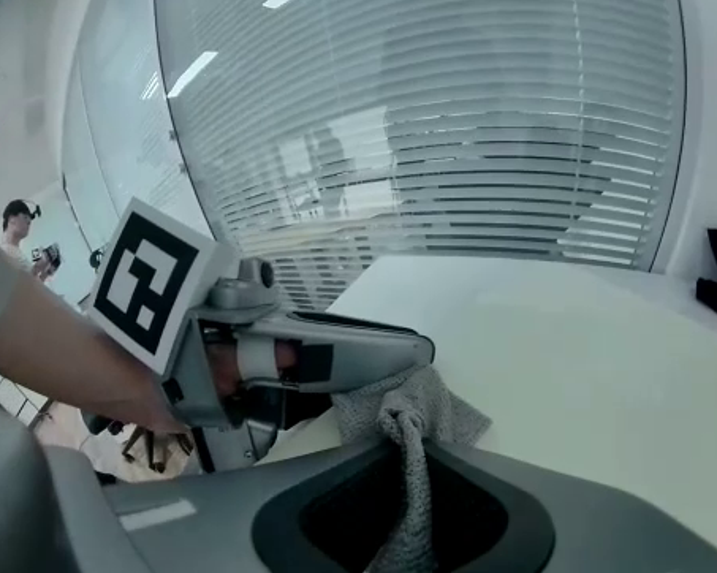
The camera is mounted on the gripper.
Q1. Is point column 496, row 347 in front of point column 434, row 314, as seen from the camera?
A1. Yes

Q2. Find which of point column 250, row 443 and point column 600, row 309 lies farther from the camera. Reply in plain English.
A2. point column 600, row 309

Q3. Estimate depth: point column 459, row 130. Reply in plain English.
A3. About 33.1 cm.

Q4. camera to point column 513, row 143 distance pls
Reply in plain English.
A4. It's 29.6 cm away.

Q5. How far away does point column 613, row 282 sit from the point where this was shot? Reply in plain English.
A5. I'd say 21.8 cm.

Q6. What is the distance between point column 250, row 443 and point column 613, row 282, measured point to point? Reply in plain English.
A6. approx 44.1 cm

